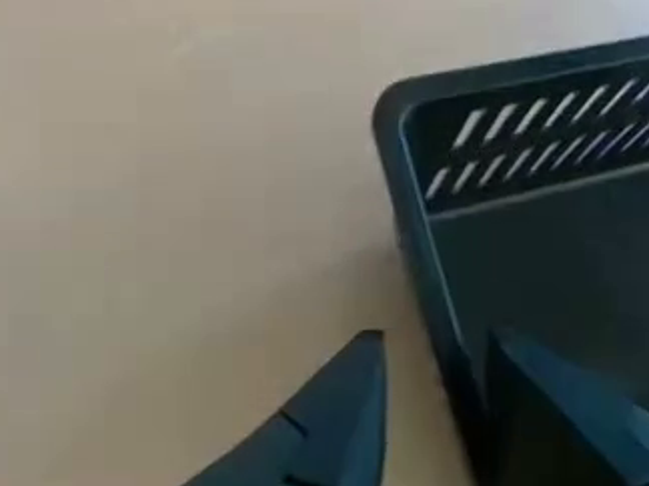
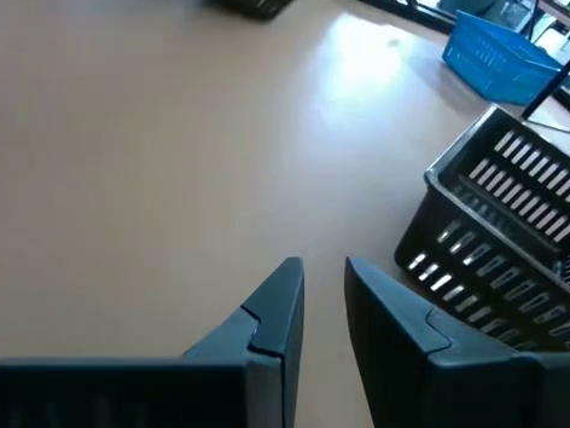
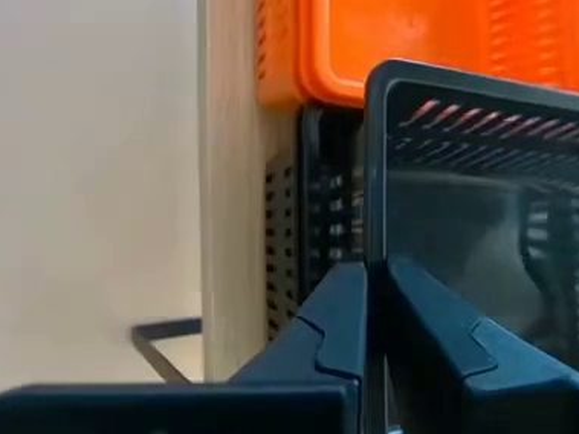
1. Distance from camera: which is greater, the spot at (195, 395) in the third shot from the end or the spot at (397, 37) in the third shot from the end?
It would be the spot at (397, 37) in the third shot from the end.
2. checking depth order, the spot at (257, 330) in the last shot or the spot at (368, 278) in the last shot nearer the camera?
The spot at (368, 278) in the last shot is closer to the camera.
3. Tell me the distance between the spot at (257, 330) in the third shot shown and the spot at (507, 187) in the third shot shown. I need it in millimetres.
Around 110 mm, point to point.
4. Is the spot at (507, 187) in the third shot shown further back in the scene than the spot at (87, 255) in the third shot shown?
No.
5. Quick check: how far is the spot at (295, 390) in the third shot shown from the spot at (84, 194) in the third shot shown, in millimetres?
Best guess: 303 mm.
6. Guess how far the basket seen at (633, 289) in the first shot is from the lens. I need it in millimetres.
That's 159 mm.
